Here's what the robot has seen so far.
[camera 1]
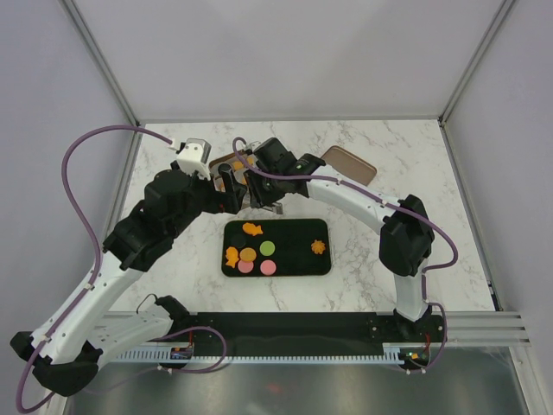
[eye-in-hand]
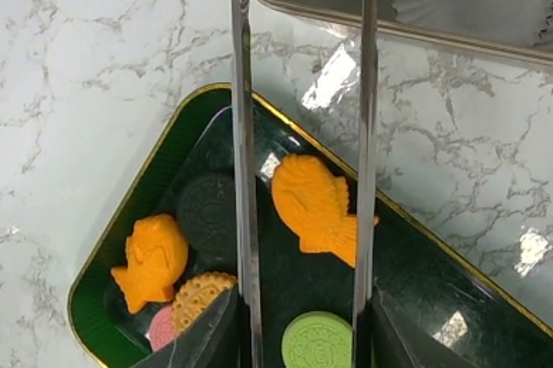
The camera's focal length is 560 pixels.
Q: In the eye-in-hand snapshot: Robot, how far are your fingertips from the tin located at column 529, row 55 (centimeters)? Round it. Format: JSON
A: {"result_cm": 12}
